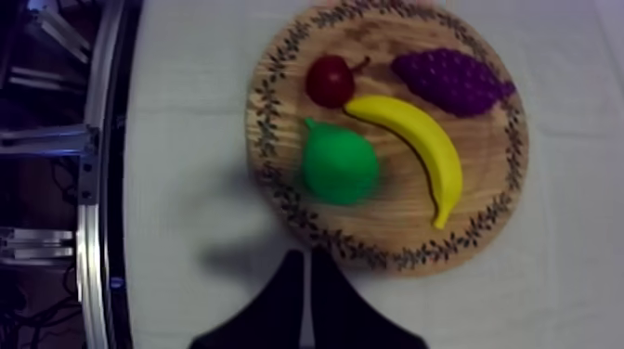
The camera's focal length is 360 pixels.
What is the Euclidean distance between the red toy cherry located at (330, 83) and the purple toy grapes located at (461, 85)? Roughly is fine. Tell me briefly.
Looks like 0.12 m.

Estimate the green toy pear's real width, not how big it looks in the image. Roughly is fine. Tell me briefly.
0.06 m, roughly.

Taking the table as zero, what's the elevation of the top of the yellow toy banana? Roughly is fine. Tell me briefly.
Its top is 0.03 m up.

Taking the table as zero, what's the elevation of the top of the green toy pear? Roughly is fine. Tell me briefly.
Its top is 0.05 m up.

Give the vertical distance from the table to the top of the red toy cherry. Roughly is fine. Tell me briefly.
Its top is 0.04 m up.

